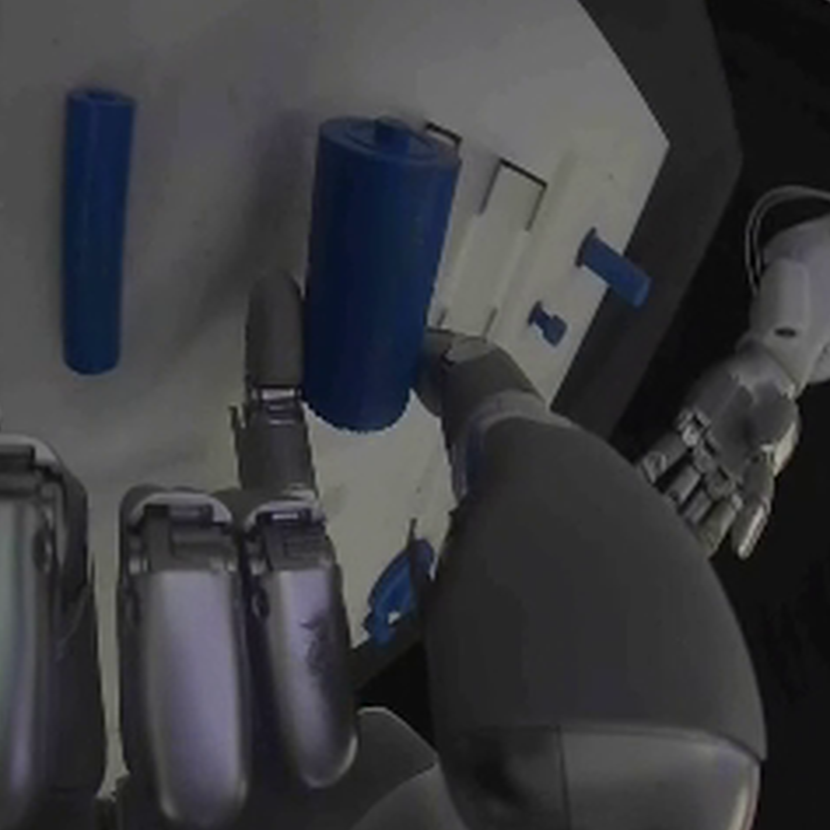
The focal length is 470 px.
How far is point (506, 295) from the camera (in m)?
0.24
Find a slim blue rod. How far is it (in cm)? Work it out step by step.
Position in the image: (96, 229)
Opposite edges: (86, 373), (100, 90)
Size in the image = √((100 - 86)² + (373 - 90)²) = 283 px
Actual size ≈ 5.2 cm
Depth = focal length · actual size / size in the image = 470 · 5.2 / 283 = 8.6 cm
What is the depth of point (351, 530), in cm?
25.5
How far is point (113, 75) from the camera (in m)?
0.08
